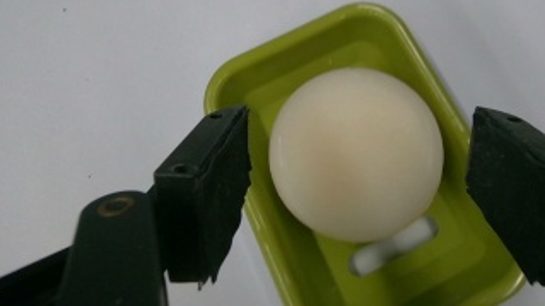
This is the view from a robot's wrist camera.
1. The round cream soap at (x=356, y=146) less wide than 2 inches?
no
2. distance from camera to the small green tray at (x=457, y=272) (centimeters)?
approximately 14.6 centimeters
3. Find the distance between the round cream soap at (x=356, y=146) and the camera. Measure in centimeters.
approximately 13.1 centimeters
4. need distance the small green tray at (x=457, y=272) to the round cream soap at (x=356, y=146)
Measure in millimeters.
approximately 68 millimeters
